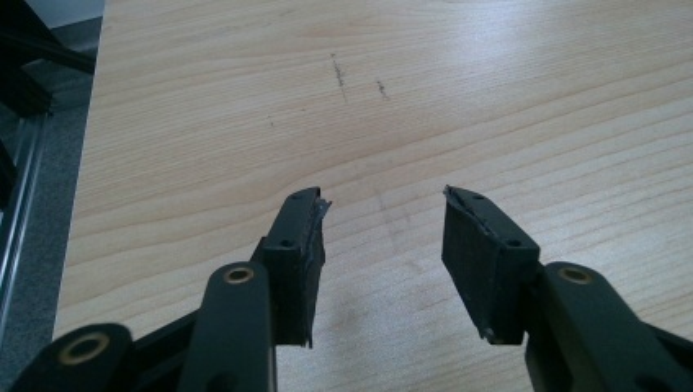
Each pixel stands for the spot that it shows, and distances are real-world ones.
The Euclidean distance from pixel <373, 25> to pixel <249, 286> measures 21 centimeters.
The extra depth of pixel <373, 25> over pixel <257, 281> is 16 centimeters.
As for pixel <92, 298> and pixel <249, 286>, the farther away is pixel <92, 298>.
Relative to the camera, pixel <126, 302> is deeper than pixel <455, 201> by 5 centimeters.
From the viewpoint of this photo, pixel <489, 373> is 12 centimeters away.
Straight-line distance, pixel <455, 201> to pixel <92, 298>: 16 centimeters.
